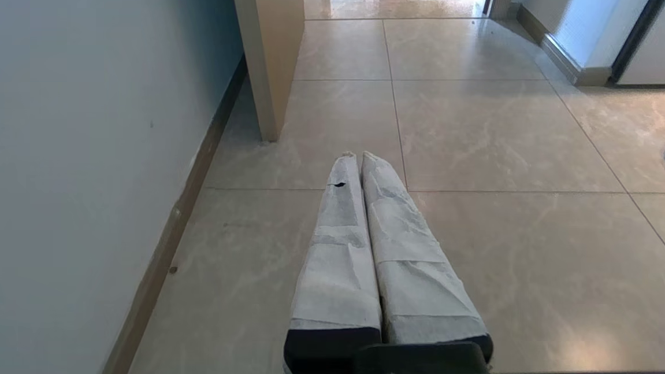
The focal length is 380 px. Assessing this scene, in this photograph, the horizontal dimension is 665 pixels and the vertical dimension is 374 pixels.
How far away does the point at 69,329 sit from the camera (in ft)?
1.95

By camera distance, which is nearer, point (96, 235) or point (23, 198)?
point (23, 198)

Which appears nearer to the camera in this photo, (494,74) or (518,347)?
(518,347)

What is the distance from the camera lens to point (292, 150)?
1211mm

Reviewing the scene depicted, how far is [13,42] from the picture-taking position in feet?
1.56

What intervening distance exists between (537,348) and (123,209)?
0.87 meters

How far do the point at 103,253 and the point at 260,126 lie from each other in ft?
2.09

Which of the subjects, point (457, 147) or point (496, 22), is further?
point (496, 22)

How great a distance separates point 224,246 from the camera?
951 mm

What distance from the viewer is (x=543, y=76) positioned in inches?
59.77

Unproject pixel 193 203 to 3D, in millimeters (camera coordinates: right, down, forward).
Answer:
(-387, 47, 1040)

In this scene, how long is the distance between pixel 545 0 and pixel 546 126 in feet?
2.52

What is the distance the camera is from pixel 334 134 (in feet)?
4.16

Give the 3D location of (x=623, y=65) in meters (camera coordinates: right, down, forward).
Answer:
(1.043, -0.436, 1.363)

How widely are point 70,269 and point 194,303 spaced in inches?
11.83

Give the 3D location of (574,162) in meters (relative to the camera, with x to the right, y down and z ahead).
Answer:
(0.733, -0.074, 1.151)

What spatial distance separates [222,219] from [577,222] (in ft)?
3.06

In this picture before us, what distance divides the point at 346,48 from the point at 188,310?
1330mm

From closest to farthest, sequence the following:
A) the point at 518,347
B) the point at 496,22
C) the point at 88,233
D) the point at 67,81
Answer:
the point at 67,81
the point at 88,233
the point at 518,347
the point at 496,22

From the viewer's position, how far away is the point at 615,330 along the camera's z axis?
785mm

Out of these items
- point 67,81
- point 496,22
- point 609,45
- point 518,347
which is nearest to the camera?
point 67,81

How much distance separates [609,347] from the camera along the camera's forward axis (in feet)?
2.50

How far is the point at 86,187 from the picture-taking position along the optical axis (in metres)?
0.63
